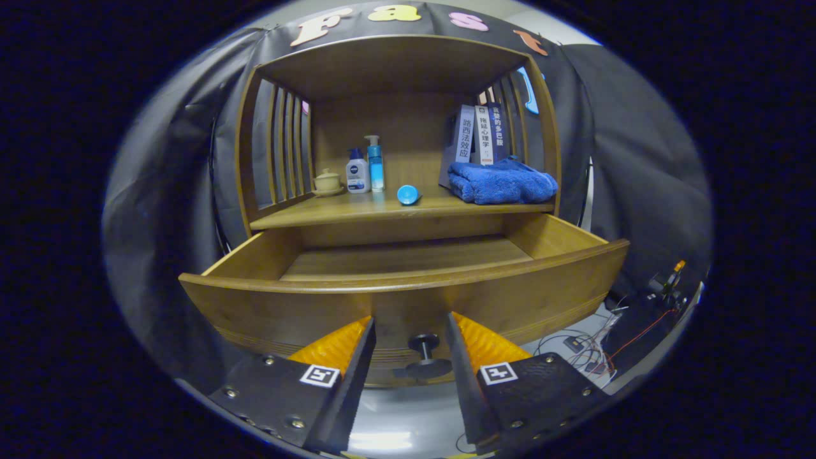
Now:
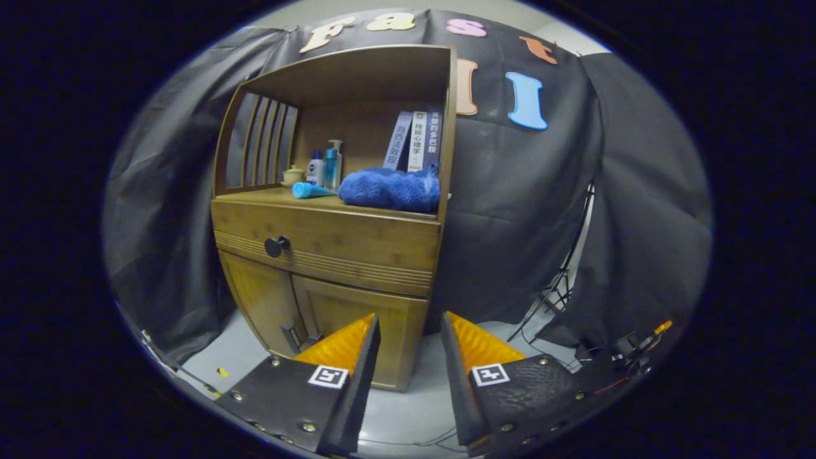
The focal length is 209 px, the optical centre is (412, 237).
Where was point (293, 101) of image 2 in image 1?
[306, 94]
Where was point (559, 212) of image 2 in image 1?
[573, 186]
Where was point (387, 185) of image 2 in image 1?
[522, 182]
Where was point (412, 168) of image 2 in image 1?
[485, 161]
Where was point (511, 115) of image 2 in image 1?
[527, 105]
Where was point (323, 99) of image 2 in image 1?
[344, 91]
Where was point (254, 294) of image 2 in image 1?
hidden
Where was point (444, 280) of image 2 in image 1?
hidden
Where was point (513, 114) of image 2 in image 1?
[529, 104]
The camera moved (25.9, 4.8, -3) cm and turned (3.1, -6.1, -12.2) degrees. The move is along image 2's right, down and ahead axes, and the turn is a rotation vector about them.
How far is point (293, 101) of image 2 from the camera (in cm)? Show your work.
In image 1: (306, 94)
Lens distortion: too large to triangulate
Depth ≈ 47.7 cm
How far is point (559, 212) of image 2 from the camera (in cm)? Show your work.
In image 1: (573, 186)
Lens distortion: too large to triangulate
Depth ≈ 66.5 cm
